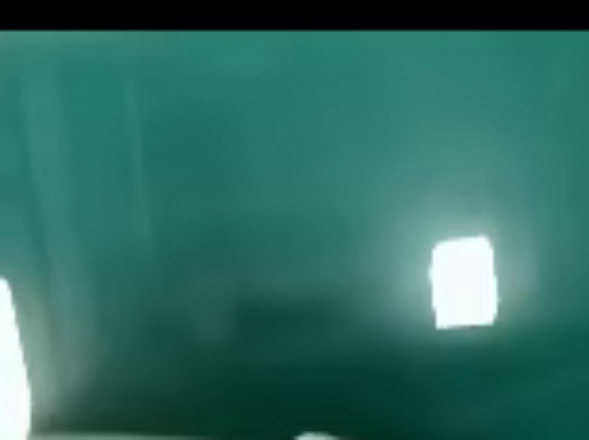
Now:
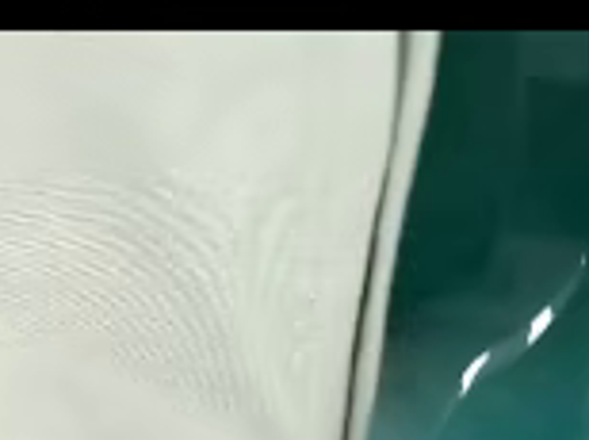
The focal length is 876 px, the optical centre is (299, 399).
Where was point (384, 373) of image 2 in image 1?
out of view
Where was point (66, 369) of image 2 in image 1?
out of view
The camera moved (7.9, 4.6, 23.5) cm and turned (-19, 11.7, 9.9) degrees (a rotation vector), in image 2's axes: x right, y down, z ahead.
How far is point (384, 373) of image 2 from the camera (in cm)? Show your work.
In image 1: out of view, so can't triangulate
Depth by eye ≈ 27.6 cm
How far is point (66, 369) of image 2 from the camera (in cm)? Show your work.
In image 1: out of view, so can't triangulate
Depth by eye ≈ 30.3 cm
